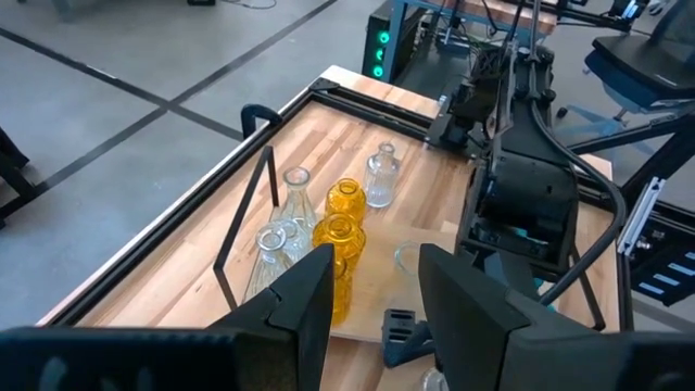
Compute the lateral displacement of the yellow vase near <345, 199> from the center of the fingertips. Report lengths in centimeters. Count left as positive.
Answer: +1.7
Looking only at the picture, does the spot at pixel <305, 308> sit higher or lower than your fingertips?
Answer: Lower
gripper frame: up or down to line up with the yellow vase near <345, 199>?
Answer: down
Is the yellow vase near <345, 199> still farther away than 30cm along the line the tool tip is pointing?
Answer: Yep
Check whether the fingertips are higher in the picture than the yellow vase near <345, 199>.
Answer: Nope
